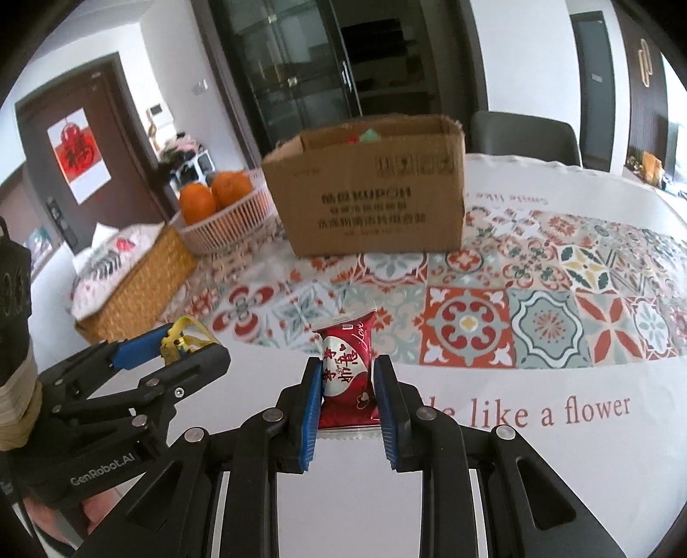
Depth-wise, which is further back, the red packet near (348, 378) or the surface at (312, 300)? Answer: The surface at (312, 300) sits farther back.
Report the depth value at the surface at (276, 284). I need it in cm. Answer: Around 35.5 cm.
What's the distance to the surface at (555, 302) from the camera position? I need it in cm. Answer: The surface at (555, 302) sits about 22.8 cm away.
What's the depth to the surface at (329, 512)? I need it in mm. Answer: Depth: 153 mm.
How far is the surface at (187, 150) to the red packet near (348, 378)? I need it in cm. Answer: approx 201.9 cm
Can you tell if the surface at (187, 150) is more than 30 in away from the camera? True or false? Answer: true
